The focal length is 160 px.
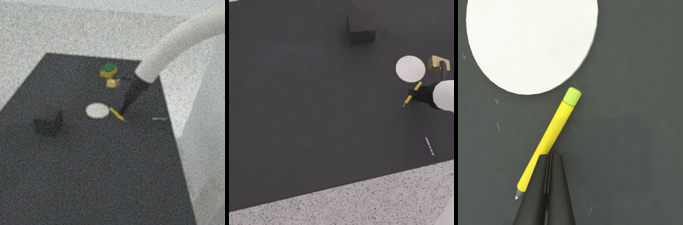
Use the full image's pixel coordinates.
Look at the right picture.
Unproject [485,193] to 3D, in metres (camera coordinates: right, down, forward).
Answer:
(-0.074, 0.070, 0.131)

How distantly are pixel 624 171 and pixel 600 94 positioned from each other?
0.162ft

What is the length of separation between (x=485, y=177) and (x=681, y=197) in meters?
0.139

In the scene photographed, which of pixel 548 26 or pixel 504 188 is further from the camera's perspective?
pixel 504 188

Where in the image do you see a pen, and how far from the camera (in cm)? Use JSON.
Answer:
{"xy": [550, 135], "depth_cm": 9.7}

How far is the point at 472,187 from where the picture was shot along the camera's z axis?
5.25 inches

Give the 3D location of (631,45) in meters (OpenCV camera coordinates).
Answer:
(0.033, -0.036, 0.085)

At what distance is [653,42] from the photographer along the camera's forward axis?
83 millimetres

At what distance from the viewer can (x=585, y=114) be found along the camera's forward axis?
0.321 ft

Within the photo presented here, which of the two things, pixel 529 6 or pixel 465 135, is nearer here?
pixel 529 6

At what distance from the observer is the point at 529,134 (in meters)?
0.110

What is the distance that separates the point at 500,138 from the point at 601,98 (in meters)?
0.081

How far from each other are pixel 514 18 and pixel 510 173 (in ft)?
0.359

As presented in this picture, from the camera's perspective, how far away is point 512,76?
0.331ft

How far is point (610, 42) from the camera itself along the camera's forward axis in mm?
88

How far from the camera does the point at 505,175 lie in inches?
4.79

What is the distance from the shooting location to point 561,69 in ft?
0.303

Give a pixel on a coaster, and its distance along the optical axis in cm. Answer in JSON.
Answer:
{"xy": [531, 40], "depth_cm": 9.4}
